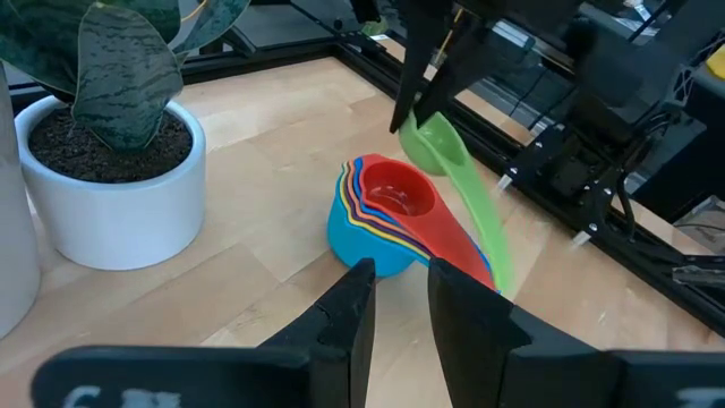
How should I move — left/right, up/down — so the gripper aims at the green cup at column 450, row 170?
A) 4.0 centimeters to the left, 0.2 centimeters up
B) 4.0 centimeters to the right, 0.2 centimeters up
-> B
I'm aiming for the red handle: left or right from here?
A) right
B) left
-> A
How far does the small white pot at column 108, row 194 sit from the gripper fingertips?
A) 10.5 centimeters
B) 16.6 centimeters
-> B
Approach-axis distance from fingertips to the red handle, please.
A) 6.5 centimeters
B) 13.6 centimeters
C) 3.1 centimeters
-> B
